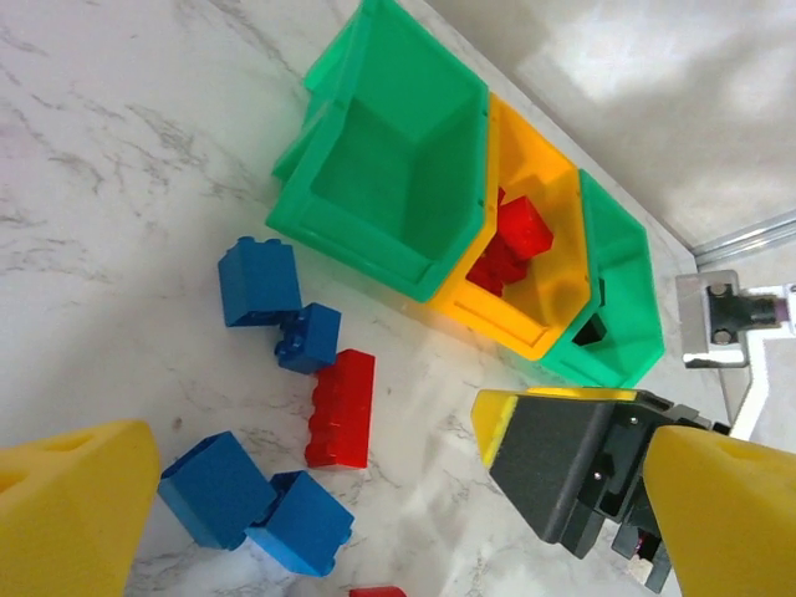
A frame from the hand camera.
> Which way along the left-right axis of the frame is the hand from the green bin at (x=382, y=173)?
Right.
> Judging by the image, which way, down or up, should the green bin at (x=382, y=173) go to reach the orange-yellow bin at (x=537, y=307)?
Down.
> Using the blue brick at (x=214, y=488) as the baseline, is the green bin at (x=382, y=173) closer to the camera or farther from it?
Farther.
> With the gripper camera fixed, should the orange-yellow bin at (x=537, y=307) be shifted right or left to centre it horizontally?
Left.
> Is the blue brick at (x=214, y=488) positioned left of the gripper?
Yes.
